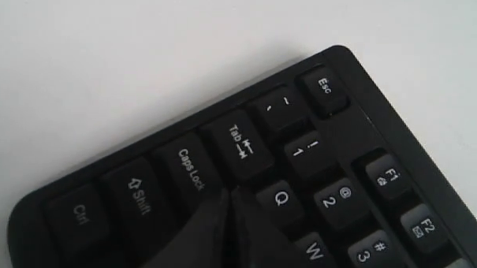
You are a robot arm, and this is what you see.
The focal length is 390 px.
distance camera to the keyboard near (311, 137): 5.4 inches
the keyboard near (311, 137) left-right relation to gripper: right
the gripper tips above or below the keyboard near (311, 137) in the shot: below
